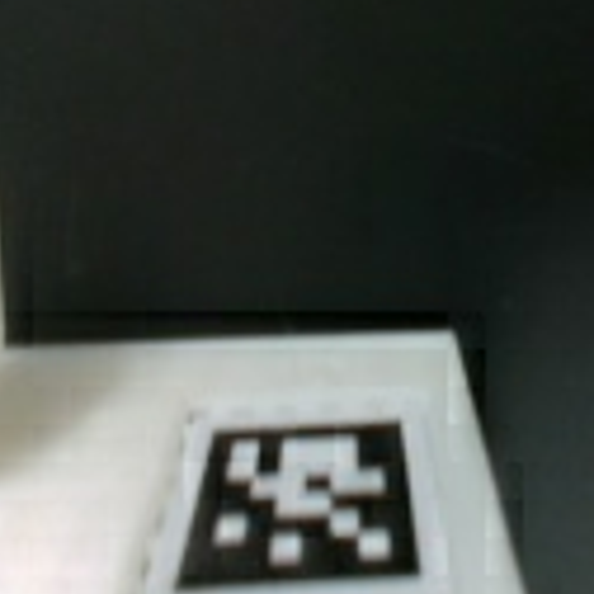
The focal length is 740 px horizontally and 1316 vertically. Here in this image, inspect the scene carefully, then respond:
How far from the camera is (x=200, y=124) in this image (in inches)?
3.83

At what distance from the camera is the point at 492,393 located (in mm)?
100

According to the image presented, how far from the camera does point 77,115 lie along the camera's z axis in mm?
98

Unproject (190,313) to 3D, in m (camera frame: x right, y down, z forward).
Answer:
(-0.014, 0.001, 0.101)

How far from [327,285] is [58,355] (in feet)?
0.12

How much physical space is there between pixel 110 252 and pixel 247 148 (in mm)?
20

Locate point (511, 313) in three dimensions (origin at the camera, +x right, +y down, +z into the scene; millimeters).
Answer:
(29, 1, 98)

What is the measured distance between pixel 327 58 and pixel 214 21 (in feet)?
0.05

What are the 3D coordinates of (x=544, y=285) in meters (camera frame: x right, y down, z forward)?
(0.033, -0.001, 0.097)

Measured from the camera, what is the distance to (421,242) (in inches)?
3.84

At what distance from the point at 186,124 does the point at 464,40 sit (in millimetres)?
36

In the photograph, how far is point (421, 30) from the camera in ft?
0.31

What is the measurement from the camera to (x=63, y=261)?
0.10 meters

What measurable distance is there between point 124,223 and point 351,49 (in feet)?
0.10

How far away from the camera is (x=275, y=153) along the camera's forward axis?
9.7 cm

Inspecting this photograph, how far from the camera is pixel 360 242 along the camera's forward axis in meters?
0.10

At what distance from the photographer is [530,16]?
0.09m
